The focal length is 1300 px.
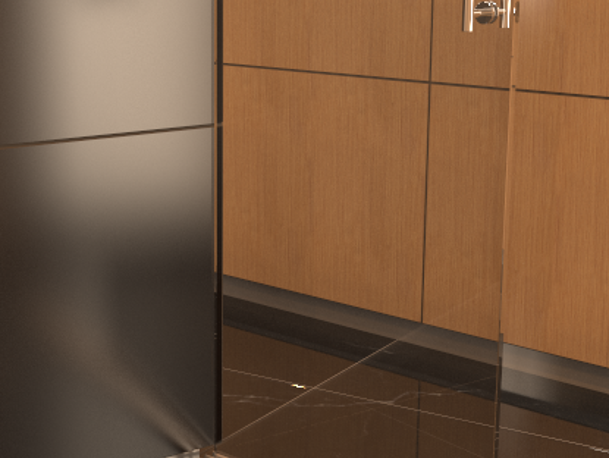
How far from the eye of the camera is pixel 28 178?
305 cm

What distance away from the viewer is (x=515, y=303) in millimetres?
4295

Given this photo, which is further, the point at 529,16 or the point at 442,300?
the point at 529,16

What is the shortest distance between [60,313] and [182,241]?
0.39 metres

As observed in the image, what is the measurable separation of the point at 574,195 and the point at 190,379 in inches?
54.8

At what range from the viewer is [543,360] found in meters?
4.33

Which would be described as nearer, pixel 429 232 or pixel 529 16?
pixel 429 232

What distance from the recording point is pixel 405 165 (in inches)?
117

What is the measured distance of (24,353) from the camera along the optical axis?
3.13m

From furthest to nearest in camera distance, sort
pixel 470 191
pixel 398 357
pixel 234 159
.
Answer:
pixel 234 159 > pixel 398 357 > pixel 470 191

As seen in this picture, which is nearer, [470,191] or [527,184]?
[470,191]

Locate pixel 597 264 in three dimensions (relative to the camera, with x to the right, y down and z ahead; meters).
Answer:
(0.89, 0.11, 4.08)

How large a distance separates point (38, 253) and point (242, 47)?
2.36 feet

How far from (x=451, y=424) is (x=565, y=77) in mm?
1452

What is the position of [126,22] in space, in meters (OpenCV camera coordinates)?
(-0.43, -0.50, 3.14)

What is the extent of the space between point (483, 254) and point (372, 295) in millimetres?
335

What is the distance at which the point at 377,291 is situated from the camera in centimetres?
309

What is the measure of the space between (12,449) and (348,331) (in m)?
0.87

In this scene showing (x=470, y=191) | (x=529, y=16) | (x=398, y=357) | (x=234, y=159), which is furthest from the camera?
(x=529, y=16)

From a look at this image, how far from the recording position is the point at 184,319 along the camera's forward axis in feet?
11.2

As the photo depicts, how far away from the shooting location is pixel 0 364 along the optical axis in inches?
122

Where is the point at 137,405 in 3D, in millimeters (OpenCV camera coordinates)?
(-436, 460, 3367)

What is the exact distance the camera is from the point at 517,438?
3.81 metres
